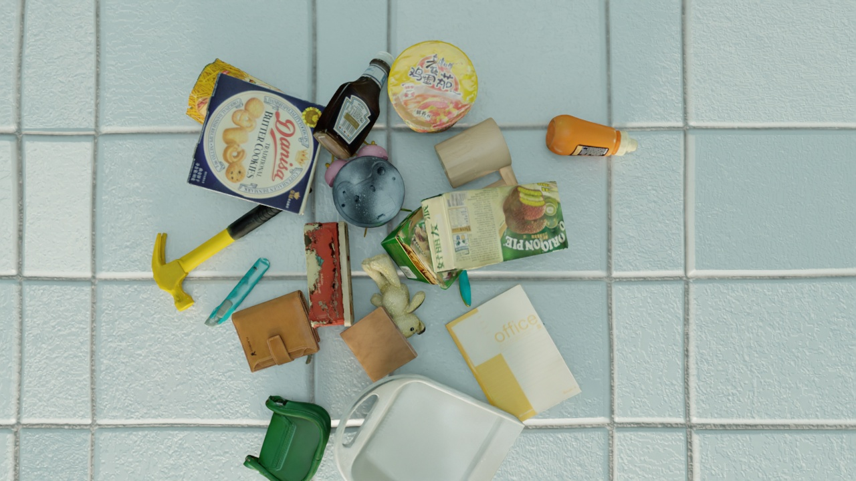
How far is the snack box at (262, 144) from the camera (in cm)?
97.1
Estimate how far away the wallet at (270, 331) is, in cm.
101.1
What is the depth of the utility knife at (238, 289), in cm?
103.1
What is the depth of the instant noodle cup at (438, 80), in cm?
98.7
